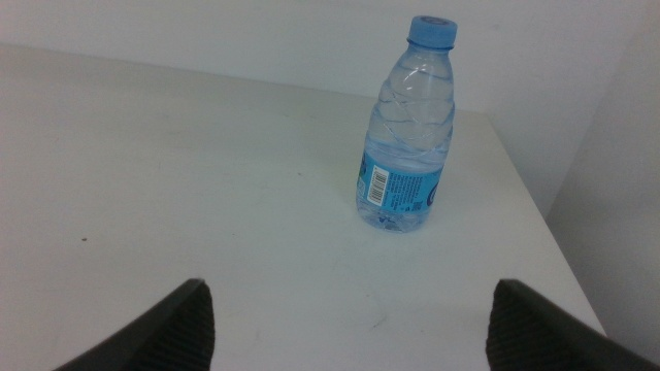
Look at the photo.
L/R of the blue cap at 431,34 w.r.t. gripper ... Right.
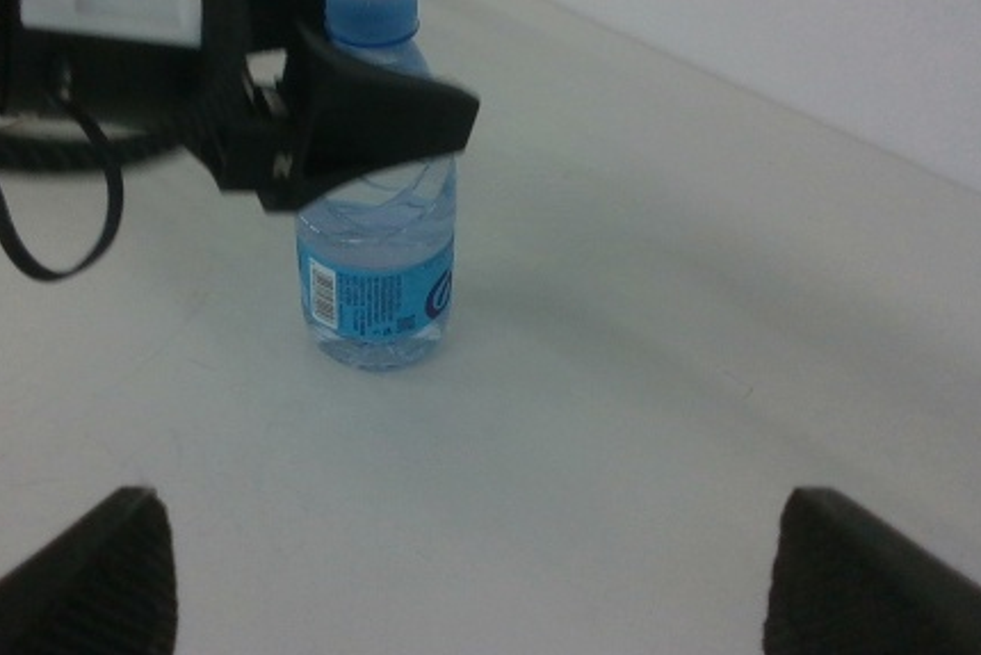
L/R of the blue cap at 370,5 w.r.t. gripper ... Left.
